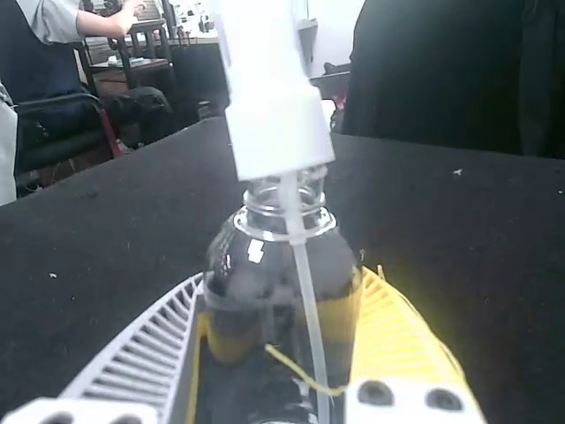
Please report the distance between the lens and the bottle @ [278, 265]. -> 94 mm
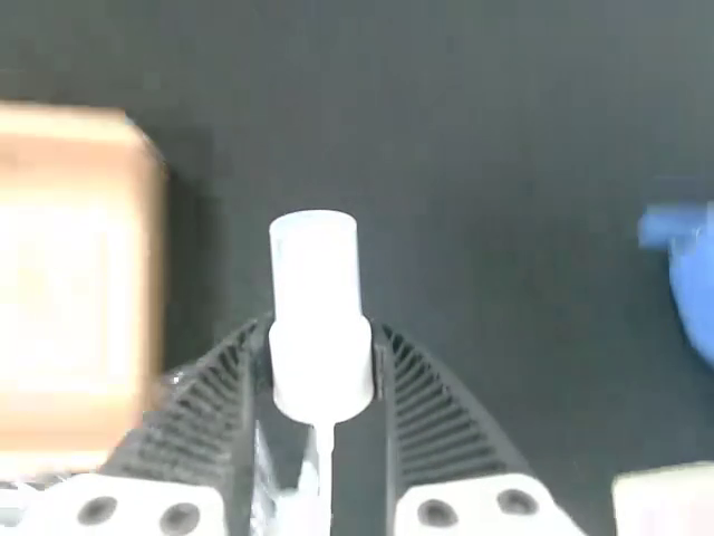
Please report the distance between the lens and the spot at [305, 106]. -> 308 mm
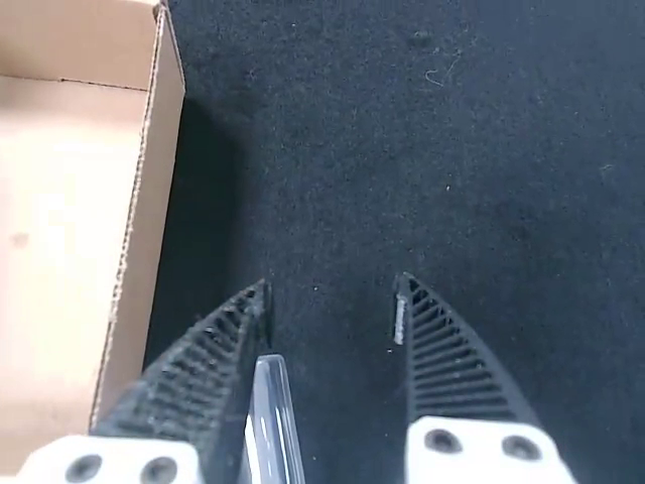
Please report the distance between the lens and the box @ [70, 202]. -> 182 mm
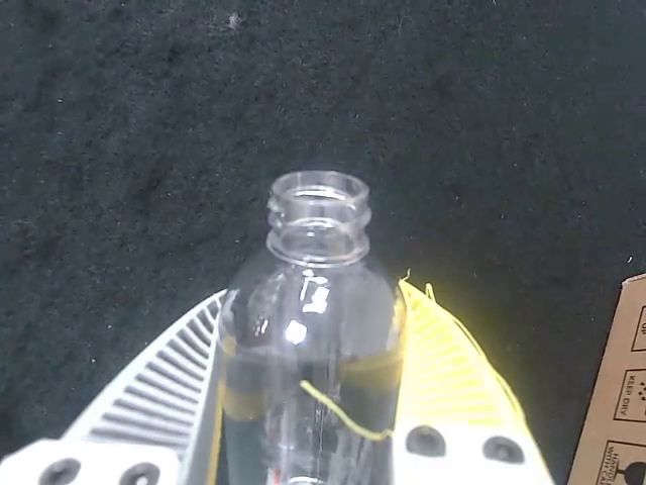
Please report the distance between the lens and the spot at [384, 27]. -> 238 mm
